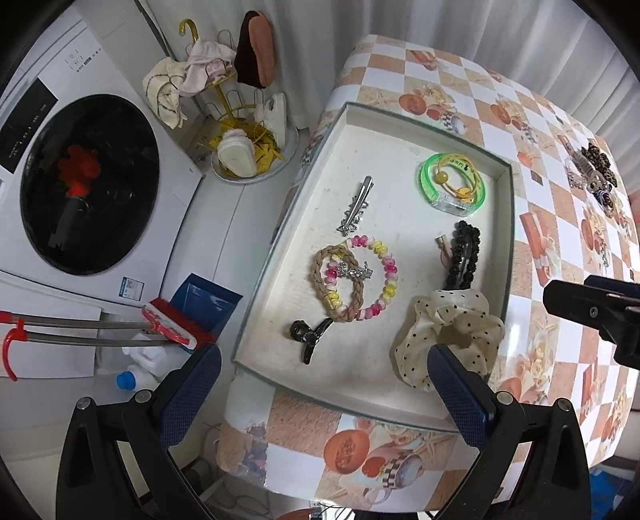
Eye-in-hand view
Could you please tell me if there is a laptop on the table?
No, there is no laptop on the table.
I need to know which is nearer the camera, the yellow rack at [224, 100] or pixel [466, 303].
Pixel [466, 303]
9 centimetres — is the tray at [508, 224] closer than that to the camera? Answer yes or no.
No
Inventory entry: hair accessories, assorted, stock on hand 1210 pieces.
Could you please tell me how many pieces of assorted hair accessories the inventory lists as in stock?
The inventory lists 1210 pieces in stock.
Range to the polka-dot scrunchie at [448, 328]?
Approx. 18.4 centimetres
Find the depth of pixel [168, 116].
Approx. 52.9 centimetres
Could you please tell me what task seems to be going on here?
The robot seems to be sorting or picking up hair accessories and bracelets on a table.
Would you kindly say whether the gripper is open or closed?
It is open.
